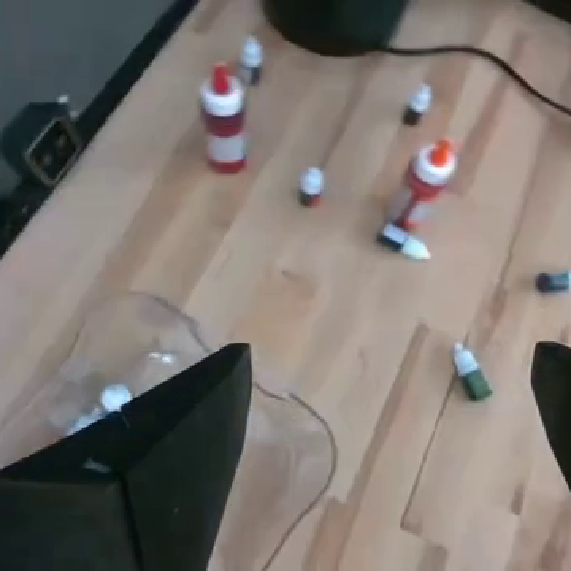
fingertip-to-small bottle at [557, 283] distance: 386 mm.
